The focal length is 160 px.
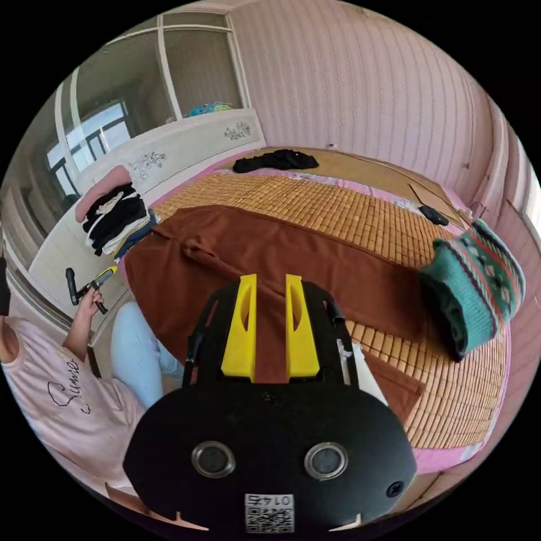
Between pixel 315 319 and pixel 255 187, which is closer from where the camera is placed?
pixel 315 319

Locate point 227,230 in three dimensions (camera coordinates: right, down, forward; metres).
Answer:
(-0.158, -0.165, 0.546)

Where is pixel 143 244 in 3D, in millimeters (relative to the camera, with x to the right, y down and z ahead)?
(-586, -146, 581)

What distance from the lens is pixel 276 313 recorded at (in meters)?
0.35

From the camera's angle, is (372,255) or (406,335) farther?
(372,255)

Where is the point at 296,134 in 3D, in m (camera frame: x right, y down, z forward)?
(0.285, -1.617, 1.373)

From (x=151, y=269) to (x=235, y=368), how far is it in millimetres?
579

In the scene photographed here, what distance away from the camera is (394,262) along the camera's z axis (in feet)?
1.29

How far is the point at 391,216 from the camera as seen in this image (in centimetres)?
53.4

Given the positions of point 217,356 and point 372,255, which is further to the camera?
point 372,255

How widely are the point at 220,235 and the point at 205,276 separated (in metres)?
0.18

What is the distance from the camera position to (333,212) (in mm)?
567

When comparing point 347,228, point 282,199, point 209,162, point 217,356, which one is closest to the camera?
point 217,356

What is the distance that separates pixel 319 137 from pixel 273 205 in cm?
146.8

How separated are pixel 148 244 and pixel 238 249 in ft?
1.50

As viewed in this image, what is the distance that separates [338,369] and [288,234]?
48.2 cm

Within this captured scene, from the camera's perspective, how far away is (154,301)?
1.306 feet

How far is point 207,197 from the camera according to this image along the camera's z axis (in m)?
0.79

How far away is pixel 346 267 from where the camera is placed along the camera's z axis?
1.312ft

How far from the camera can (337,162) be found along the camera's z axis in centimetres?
101.7

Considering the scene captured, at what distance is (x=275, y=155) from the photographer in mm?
989

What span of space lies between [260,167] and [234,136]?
767 mm

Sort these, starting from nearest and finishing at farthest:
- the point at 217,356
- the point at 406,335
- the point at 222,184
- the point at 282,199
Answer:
the point at 217,356, the point at 406,335, the point at 282,199, the point at 222,184
